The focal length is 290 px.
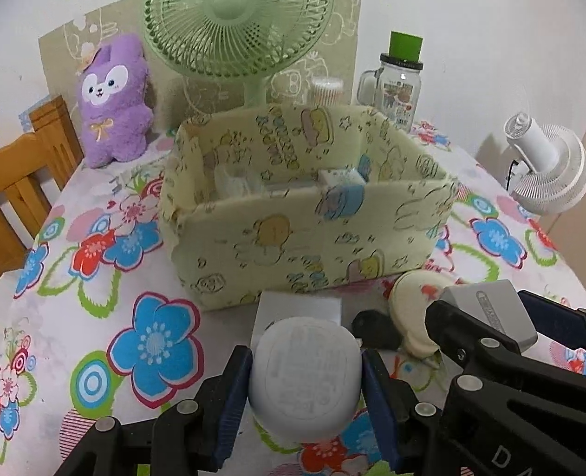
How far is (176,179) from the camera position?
0.176m

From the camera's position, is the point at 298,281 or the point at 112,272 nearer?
the point at 298,281

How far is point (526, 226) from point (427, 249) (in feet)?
0.775

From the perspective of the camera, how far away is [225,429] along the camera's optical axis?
0.224 feet

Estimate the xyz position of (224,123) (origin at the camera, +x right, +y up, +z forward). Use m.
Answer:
(-0.065, 0.111, 0.252)

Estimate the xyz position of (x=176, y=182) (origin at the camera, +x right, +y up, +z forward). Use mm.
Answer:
(-75, 38, 173)

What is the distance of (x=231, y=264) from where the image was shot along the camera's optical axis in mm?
174

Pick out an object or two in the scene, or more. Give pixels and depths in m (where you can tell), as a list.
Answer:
- green fan (237, 15)
- yellow cartoon-print storage box (309, 233): 0.167 m
- white rounded case (305, 377): 0.096 m
- black plug (377, 331): 0.194 m

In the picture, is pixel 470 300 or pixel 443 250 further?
pixel 443 250

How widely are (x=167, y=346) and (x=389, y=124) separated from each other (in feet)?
0.884

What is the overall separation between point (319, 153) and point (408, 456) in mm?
282

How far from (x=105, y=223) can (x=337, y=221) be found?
28.2 cm

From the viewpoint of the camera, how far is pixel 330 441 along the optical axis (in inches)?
5.60

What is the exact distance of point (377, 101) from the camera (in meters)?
0.427

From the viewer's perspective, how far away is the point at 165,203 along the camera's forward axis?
5.79 inches

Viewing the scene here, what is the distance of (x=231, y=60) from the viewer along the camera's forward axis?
0.900ft

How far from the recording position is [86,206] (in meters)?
0.319

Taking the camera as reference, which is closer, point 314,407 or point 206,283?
point 314,407
